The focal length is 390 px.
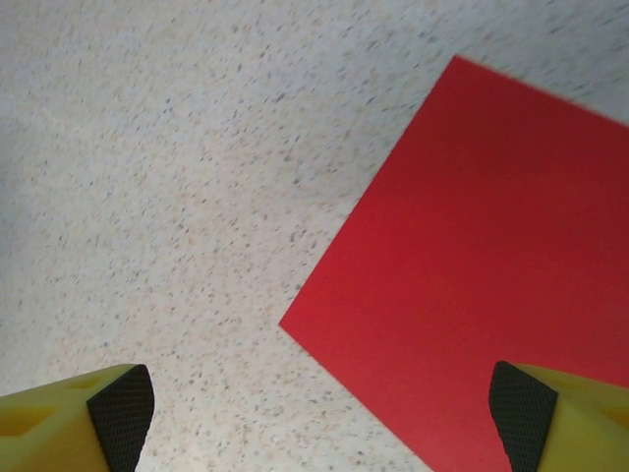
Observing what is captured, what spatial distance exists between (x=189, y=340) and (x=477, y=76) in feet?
0.82

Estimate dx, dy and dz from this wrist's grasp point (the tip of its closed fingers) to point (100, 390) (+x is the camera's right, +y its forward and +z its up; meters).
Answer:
(-0.043, -0.019, 0.005)

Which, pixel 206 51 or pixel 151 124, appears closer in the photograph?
pixel 206 51

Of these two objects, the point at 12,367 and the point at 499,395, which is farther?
the point at 12,367

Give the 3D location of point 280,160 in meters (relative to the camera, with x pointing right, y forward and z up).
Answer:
(-0.024, 0.257, 0.053)

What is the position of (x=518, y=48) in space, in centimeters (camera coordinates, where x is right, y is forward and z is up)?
(10.5, 19.7, 9.9)

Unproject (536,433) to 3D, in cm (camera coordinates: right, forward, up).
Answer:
(4.3, 7.5, -3.8)

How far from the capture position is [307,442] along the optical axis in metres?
0.23

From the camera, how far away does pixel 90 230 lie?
0.34 m

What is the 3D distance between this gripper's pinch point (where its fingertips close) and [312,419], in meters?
0.15

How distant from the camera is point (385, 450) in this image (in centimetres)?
20.8

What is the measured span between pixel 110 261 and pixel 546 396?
0.33 metres

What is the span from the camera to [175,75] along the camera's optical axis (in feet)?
1.02

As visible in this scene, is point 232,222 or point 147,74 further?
point 147,74

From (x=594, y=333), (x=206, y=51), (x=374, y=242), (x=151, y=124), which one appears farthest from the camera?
(x=151, y=124)

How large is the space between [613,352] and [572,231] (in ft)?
0.18

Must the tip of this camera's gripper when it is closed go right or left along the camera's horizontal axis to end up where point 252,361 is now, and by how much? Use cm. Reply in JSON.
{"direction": "left", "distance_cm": 4.3}

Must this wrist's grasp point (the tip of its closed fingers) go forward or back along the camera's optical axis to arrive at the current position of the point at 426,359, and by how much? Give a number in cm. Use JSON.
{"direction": "forward", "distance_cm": 11.1}

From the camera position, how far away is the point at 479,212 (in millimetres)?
199

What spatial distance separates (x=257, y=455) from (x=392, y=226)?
0.553 ft

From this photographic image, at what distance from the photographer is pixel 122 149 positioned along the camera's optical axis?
13.02 inches

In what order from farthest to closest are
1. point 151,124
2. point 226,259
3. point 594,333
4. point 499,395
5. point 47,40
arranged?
point 47,40, point 151,124, point 226,259, point 594,333, point 499,395

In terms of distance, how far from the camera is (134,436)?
0.279ft

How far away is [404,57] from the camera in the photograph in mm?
225

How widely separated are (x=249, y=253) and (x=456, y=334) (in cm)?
13.9

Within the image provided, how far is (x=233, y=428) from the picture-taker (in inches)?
9.98

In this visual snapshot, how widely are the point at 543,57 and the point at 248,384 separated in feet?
0.83
